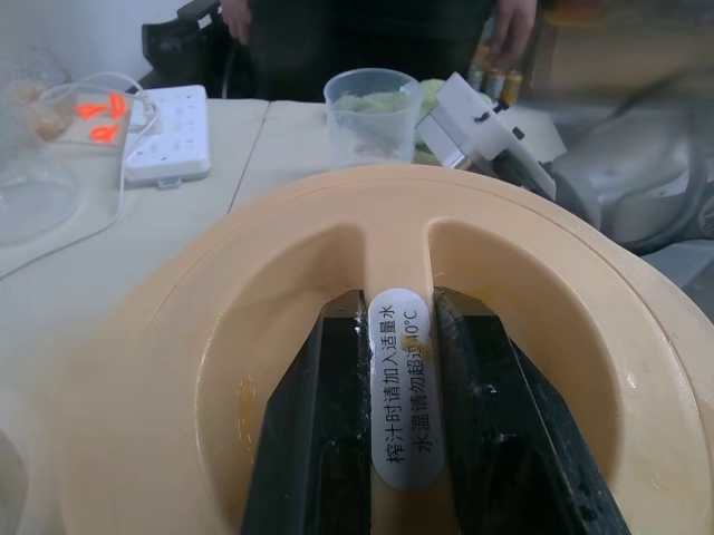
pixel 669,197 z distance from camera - 20.5 cm.
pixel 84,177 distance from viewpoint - 46.0 cm.
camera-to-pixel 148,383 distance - 8.7 cm.
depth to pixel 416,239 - 10.4 cm.
